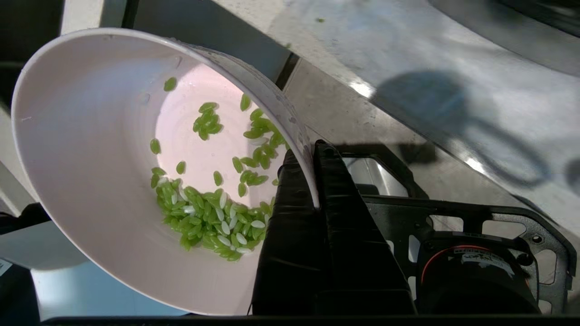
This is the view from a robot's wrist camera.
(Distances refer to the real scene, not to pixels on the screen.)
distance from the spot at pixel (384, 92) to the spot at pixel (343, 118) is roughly 89.1 centimetres
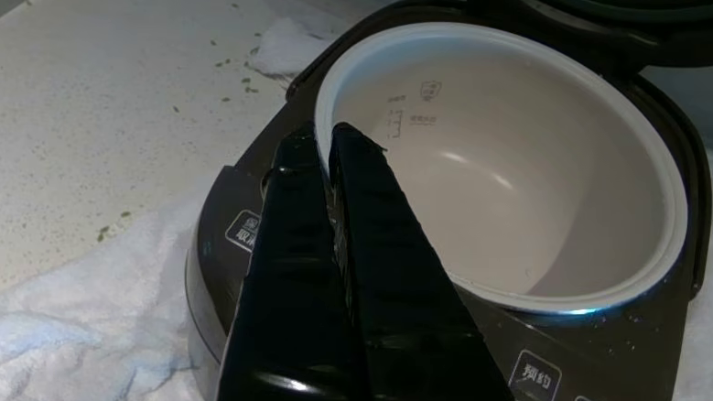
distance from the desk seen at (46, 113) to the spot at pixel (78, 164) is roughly 6.8 centimetres
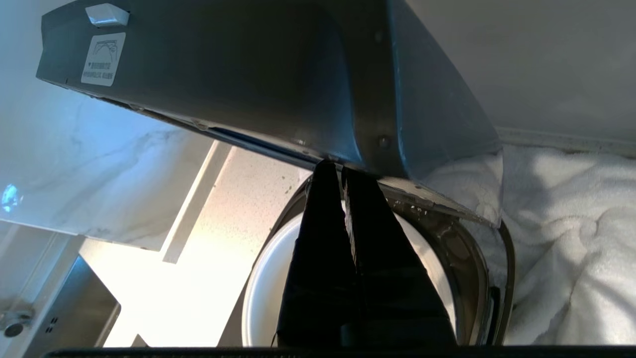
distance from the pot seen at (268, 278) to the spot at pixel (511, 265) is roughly 27.8 centimetres
